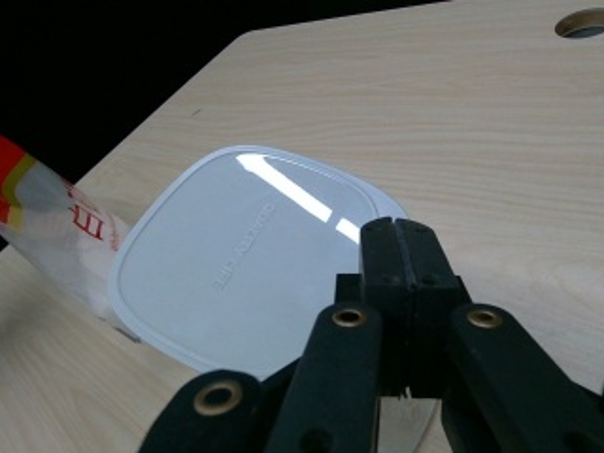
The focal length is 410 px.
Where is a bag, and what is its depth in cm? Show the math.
Location: (59, 229)
Edge pixels: (24, 256), (76, 188)
Size in pixels = √((76 - 24)² + (256 - 188)²) = 86 px
True size ≈ 4.3 cm
Depth = focal length · true size / size in pixels = 410 · 4.3 / 86 = 20.5 cm
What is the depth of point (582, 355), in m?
0.19
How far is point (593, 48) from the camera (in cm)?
32.8
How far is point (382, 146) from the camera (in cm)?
34.8
